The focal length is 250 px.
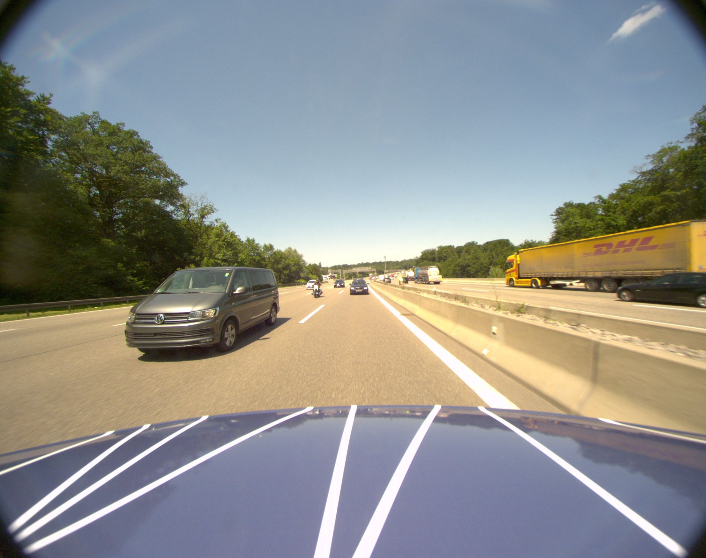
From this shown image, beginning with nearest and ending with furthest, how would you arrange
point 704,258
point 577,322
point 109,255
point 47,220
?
point 577,322
point 704,258
point 47,220
point 109,255

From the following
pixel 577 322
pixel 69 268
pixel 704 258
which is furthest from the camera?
pixel 69 268

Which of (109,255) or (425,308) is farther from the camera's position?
(109,255)

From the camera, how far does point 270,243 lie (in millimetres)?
70629

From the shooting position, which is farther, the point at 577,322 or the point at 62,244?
the point at 62,244

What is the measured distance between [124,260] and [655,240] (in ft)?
173

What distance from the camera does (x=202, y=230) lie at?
5444cm

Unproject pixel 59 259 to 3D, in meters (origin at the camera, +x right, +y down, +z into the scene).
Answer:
(-28.15, -2.12, 23.64)

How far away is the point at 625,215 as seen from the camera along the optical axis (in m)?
56.6

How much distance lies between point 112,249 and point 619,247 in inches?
1924

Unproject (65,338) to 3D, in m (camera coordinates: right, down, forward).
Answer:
(-9.35, 1.84, 8.04)

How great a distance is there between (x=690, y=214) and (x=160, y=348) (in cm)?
6231

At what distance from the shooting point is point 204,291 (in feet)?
23.2

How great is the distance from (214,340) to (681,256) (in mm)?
21833

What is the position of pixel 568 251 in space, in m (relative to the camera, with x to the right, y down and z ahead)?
(17.51, -2.51, 20.30)

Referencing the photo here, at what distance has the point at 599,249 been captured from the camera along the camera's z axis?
17.6 metres

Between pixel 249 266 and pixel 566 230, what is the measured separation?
7468cm

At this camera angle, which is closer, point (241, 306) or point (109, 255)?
point (241, 306)

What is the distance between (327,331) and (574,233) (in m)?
69.7

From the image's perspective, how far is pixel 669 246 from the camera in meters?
13.6

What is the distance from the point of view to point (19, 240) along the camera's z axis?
23.5 metres

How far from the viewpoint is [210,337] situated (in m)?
5.01

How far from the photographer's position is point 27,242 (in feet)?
72.4
